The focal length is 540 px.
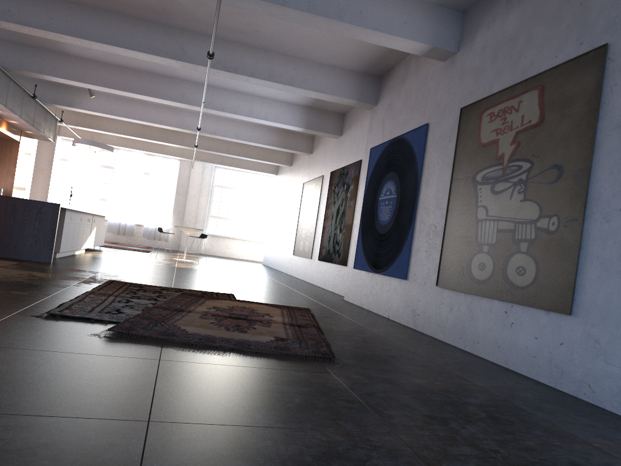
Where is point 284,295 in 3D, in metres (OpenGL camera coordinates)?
(-0.80, -0.83, -8.85)

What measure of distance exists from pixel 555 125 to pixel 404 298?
3.20 m

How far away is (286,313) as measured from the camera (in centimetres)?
621

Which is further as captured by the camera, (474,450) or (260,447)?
(474,450)

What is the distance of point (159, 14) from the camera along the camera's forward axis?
8.04 metres

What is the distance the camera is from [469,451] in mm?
2400

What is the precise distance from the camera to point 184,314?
5010 mm

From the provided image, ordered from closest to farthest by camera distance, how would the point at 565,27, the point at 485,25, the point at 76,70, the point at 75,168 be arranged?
the point at 565,27, the point at 485,25, the point at 76,70, the point at 75,168

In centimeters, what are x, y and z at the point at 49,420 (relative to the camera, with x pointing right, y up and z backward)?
(-109, -68, -206)

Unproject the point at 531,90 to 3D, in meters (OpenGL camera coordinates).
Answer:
(1.85, 1.44, -5.02)

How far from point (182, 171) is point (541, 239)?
19.7 metres

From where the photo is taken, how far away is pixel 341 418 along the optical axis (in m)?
2.61

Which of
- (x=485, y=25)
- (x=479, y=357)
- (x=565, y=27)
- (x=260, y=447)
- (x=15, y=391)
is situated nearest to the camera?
(x=260, y=447)

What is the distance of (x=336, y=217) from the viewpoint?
38.3 ft

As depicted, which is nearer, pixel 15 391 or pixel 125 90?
pixel 15 391

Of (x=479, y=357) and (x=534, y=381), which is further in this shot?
(x=479, y=357)

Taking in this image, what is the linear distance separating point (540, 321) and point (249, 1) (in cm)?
459

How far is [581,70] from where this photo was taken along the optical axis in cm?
439

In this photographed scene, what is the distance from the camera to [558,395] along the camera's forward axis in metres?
3.90

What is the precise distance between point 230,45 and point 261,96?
2.99 m

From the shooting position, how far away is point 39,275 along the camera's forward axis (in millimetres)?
6682

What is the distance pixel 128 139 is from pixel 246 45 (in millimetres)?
11886

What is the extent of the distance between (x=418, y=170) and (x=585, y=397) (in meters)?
4.04
